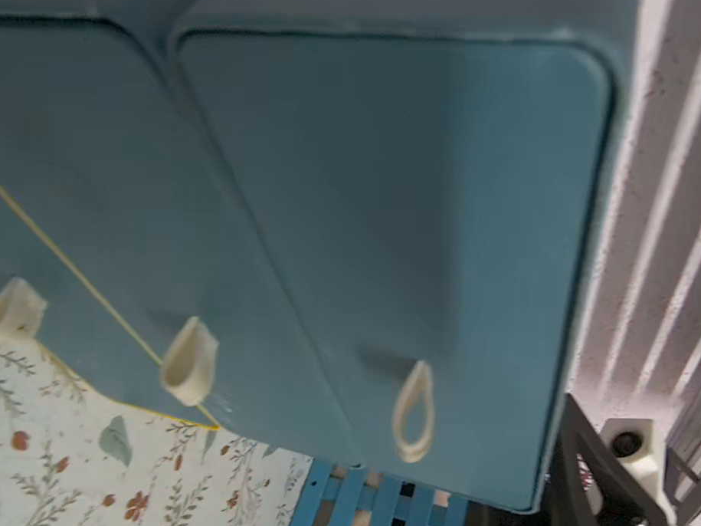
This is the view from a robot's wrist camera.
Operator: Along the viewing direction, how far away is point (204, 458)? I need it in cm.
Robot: about 35.5 cm
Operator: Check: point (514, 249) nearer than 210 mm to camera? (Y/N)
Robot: Y
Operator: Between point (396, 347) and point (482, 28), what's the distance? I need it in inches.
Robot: about 3.3 in
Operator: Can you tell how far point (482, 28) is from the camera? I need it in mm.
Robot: about 69 mm
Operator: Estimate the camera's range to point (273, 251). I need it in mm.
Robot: about 123 mm
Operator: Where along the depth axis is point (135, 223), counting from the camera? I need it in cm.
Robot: about 13.7 cm
